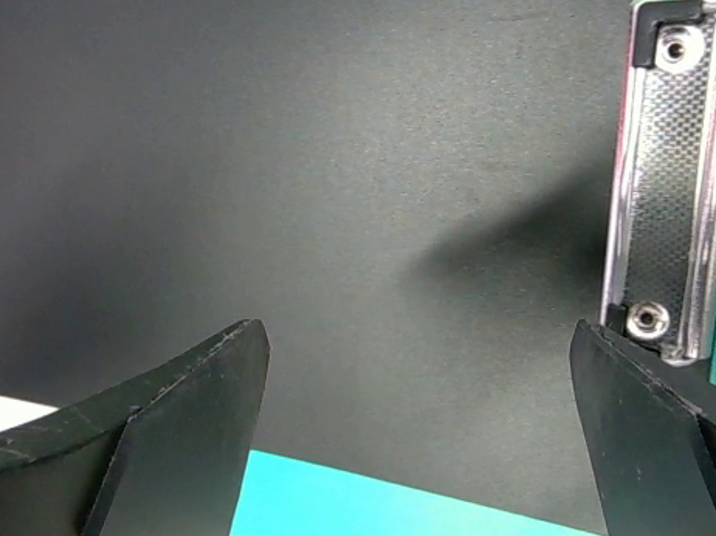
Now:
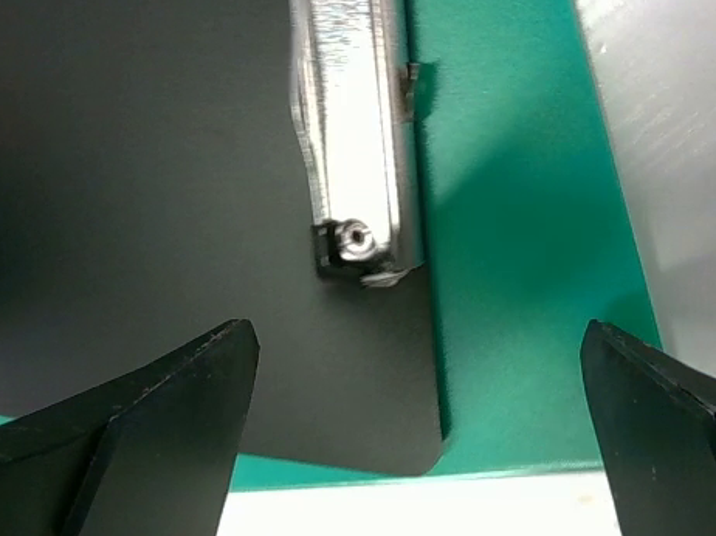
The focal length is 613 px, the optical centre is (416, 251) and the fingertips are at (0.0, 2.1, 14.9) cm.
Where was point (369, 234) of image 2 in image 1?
[660, 317]
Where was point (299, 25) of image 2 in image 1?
[633, 120]
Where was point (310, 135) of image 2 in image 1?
[620, 219]
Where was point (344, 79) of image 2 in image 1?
[668, 174]
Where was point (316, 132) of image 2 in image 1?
[627, 218]
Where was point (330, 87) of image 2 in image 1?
[653, 180]
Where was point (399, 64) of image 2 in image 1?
out of view
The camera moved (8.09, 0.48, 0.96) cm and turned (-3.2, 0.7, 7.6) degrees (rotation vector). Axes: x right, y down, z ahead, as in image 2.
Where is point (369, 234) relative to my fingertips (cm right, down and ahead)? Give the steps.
In image 1: (660, 317)
Lens distortion: small
With the camera's turn undone = (660, 317) rotated by (3.2, -0.7, -7.6) degrees = (655, 250)
Parallax in x = 655 − 369 = 286 px
Pixels from centre = 655 − 416 = 239 px
Depth = (focal length × move right − pixels from centre × move ahead) / parallax = (613 × 8.09 − 239 × 0.96) / 286 = (4959.17 − 229.44) / 286 = 4729.73 / 286 = 16.5 cm
Right of the camera = (x − centre x) × depth / focal length = (369 − 416) × 16.5 / 613 = -1.3 cm
Down from the camera = (y − centre y) × depth / focal length = (234 − 251) × 16.5 / 613 = -0.5 cm
From the fingertips = (right, down, depth) − fingertips = (-1.3, -0.5, 16.5) − (0.0, 2.1, 14.9) = (-1.3, -2.6, 1.6) cm
Would closing now pinch that exact spot? no
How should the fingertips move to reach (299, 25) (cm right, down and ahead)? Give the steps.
In image 1: (633, 120)
Lens distortion: small
With the camera's turn undone = (633, 120) rotated by (3.2, -0.7, -7.6) degrees = (606, 57)
Parallax in x = 606 − 299 = 307 px
Pixels from centre = 606 − 416 = 190 px
Depth = (focal length × move right − pixels from centre × move ahead) / parallax = (613 × 8.09 − 190 × 0.96) / 307 = (4959.17 − 182.4) / 307 = 4776.77 / 307 = 15.6 cm
Right of the camera = (x − centre x) × depth / focal length = (299 − 416) × 15.6 / 613 = -3.0 cm
Down from the camera = (y − centre y) × depth / focal length = (25 − 251) × 15.6 / 613 = -5.8 cm
From the fingertips = (right, down, depth) − fingertips = (-3.0, -5.8, 15.6) − (0.0, 2.1, 14.9) = (-3.0, -7.9, 0.7) cm
Would closing now pinch that exact spot? no
